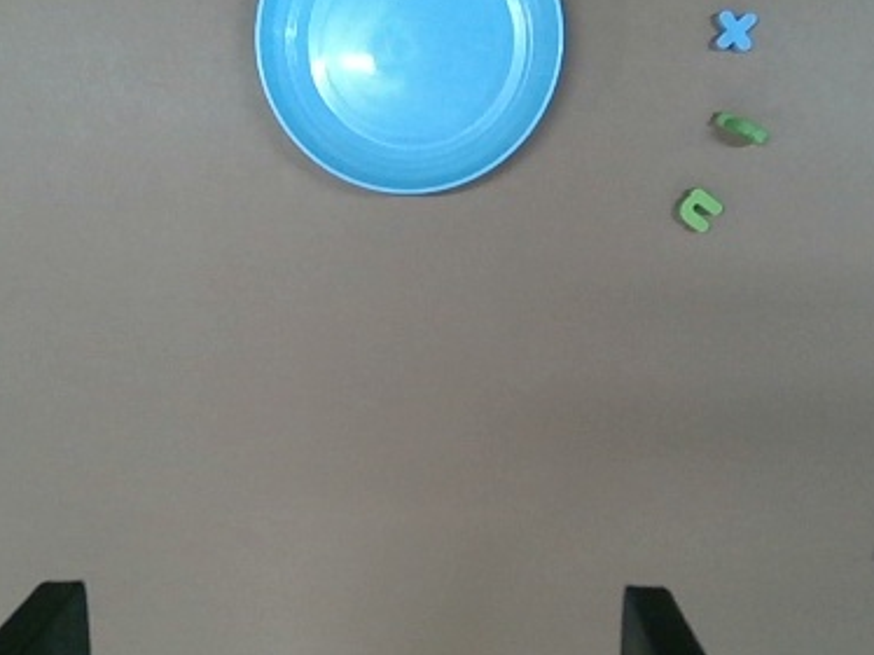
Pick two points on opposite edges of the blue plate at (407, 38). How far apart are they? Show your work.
Actual span: about 20.0 cm
Opposite edges: (255, 37), (564, 37)
Span in the image = 564 - 255 = 309 px
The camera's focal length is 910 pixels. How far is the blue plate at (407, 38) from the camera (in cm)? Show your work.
Depth = focal length * actual span / span in the image = 910 * 20.0 / 309 = 58.9 cm
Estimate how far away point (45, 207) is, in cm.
63.3
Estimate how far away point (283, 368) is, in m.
0.644
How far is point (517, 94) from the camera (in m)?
0.599
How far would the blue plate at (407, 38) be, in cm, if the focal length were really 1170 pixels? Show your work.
Depth = focal length * actual span / span in the image = 1170 * 20.0 / 309 = 75.7 cm
